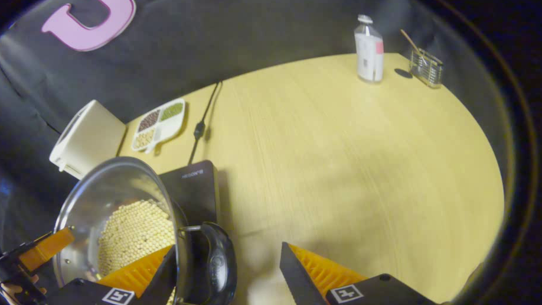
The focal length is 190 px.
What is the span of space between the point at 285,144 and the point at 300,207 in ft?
0.402

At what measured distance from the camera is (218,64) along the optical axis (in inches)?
17.45

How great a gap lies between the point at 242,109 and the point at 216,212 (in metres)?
0.268

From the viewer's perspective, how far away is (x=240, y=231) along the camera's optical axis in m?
0.237

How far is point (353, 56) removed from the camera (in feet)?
1.571

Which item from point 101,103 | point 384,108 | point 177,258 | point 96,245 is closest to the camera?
point 177,258

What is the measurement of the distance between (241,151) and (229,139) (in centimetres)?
4.5

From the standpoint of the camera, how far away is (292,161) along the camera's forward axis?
0.966 ft

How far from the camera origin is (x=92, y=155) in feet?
1.027

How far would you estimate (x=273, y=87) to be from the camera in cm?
43.2

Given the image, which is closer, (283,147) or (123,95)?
(283,147)

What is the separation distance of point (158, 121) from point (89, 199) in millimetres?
298

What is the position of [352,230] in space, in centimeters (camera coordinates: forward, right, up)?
(21.0, 11.0, -10.7)

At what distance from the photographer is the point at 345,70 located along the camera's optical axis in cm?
43.5

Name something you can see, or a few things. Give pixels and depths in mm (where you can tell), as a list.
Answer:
- cooktop (195,184): 236 mm
- small bottle (369,49)
- wire holder (424,65)
- pot (110,188): 191 mm

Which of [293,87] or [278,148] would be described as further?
[293,87]

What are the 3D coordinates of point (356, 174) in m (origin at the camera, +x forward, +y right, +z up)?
(0.258, 0.128, -0.032)

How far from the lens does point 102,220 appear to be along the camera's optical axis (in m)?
0.185
